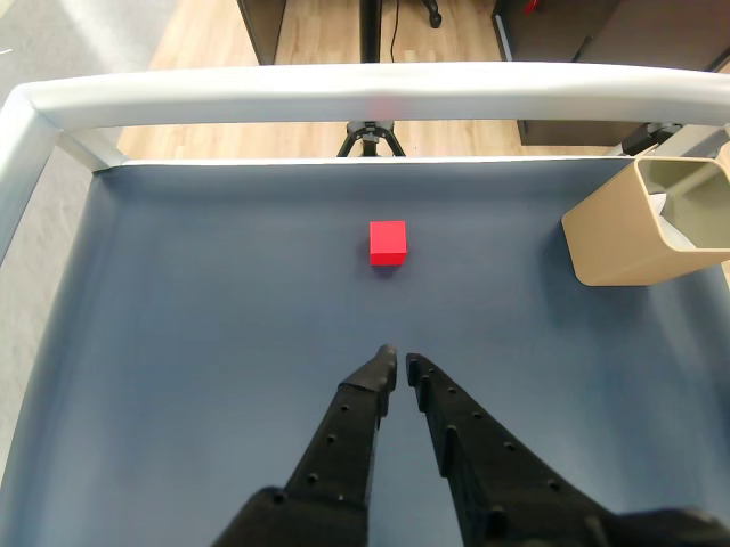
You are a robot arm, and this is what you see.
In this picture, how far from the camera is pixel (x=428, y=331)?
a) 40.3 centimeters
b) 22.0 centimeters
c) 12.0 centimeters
b) 22.0 centimeters
